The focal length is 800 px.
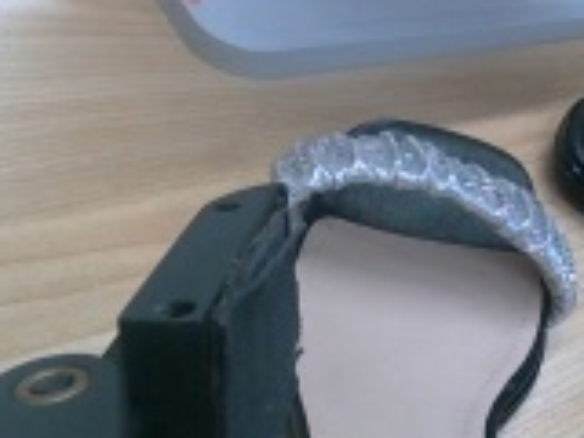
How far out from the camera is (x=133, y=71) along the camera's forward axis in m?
0.281

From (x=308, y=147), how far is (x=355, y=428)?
7.7 centimetres

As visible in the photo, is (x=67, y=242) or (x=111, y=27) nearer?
(x=67, y=242)

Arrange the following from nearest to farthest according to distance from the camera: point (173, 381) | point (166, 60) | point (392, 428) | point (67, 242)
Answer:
point (173, 381) → point (392, 428) → point (67, 242) → point (166, 60)

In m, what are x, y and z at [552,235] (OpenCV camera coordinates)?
(0.078, 0.005, 0.228)

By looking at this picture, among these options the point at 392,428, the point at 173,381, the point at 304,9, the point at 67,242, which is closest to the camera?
the point at 173,381

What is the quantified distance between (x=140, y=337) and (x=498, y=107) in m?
0.272

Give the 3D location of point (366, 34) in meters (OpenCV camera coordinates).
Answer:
(0.030, -0.072, 0.314)

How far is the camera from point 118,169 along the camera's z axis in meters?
0.250

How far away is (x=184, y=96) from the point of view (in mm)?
278

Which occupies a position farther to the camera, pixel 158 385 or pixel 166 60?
pixel 166 60

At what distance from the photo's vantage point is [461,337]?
21.7 cm

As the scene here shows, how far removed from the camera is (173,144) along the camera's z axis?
26.3cm

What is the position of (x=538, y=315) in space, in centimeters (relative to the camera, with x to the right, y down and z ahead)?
(7.5, 2.9, 23.2)

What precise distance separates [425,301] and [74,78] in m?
0.133

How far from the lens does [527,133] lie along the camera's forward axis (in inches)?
12.58

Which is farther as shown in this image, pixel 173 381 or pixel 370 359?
pixel 370 359

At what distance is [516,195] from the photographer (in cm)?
22.7

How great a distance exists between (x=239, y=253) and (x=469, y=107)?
0.810 ft

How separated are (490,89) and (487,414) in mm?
176

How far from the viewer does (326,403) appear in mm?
185

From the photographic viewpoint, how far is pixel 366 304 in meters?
0.218

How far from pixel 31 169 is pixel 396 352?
11.6cm
